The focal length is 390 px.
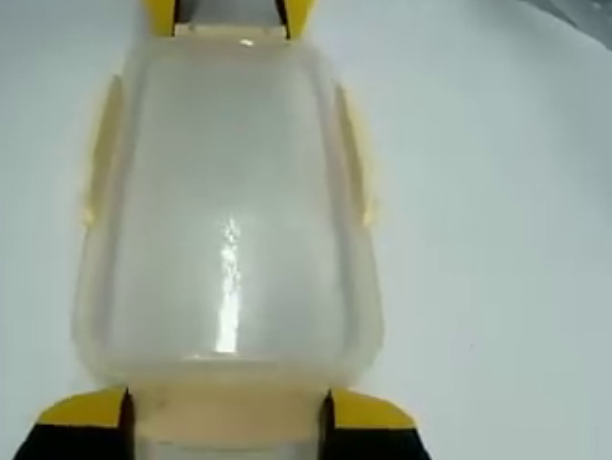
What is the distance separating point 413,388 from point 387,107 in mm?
150

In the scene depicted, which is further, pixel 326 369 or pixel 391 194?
pixel 391 194

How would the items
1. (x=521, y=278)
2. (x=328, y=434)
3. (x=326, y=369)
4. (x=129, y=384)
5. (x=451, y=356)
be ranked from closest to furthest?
(x=328, y=434), (x=129, y=384), (x=326, y=369), (x=451, y=356), (x=521, y=278)

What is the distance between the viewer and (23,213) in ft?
0.462

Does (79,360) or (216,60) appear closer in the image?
(79,360)

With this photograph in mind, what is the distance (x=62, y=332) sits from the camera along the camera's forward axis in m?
0.126

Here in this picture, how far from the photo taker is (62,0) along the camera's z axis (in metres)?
0.209

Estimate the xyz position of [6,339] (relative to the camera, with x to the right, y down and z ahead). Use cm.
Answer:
(-11.5, 4.7, 11.8)

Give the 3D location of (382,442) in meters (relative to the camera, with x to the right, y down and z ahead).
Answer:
(0.021, 0.051, 0.085)

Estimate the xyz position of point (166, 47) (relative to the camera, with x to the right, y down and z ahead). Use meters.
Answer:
(-0.069, -0.095, 0.177)

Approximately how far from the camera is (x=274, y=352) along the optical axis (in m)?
0.130

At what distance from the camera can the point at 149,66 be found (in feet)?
0.564

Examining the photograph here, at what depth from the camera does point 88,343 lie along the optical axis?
12.1 centimetres

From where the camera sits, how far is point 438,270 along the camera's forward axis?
6.97 inches

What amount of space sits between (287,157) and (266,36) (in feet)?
0.256

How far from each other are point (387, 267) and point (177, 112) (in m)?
0.116

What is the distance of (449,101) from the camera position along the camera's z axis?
23.3cm

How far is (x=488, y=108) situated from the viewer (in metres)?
0.241

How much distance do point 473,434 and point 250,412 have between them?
10.4 centimetres

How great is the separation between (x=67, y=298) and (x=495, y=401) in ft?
0.628

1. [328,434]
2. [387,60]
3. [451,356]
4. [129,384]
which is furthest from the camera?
[387,60]

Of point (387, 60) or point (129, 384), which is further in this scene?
point (387, 60)
